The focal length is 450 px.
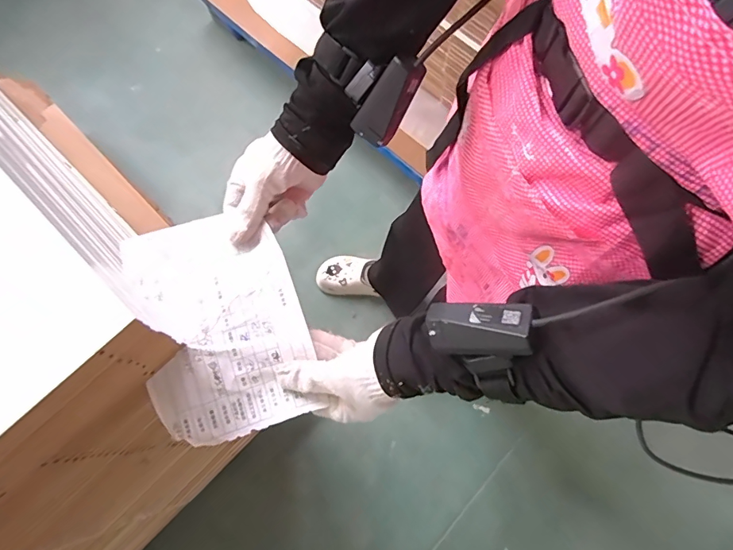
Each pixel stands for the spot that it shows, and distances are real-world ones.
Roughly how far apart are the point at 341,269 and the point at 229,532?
67.4 cm

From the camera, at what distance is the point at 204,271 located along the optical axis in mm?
425

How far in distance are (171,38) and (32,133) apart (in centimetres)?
92.6

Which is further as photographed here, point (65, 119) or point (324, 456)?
point (65, 119)

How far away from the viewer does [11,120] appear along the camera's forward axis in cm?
78.2

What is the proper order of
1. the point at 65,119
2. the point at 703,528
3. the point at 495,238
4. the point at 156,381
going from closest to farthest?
the point at 156,381 < the point at 495,238 < the point at 703,528 < the point at 65,119

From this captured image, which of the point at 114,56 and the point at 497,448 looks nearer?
the point at 497,448

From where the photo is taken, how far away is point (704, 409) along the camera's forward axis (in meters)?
0.246

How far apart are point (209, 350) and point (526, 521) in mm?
959

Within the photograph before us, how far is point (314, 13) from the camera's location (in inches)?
60.85

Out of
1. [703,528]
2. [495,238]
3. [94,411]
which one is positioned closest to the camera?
[94,411]

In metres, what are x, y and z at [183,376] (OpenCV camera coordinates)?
(-0.160, 0.089, 0.393)

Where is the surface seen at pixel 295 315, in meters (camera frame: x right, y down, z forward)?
(-0.066, 0.038, 0.419)

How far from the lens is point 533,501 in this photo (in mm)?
1049

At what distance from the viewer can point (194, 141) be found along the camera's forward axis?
147.6 cm

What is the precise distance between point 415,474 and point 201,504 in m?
0.513

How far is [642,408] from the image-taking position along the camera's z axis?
0.891 ft

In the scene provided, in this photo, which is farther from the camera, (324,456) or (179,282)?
(324,456)

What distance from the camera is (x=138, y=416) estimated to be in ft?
1.418

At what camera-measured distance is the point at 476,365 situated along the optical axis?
313 mm

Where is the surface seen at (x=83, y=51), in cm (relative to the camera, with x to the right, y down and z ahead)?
(-95.6, -75.6, 151.9)

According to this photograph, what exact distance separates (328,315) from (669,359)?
0.973 m

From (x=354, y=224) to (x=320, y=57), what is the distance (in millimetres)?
882
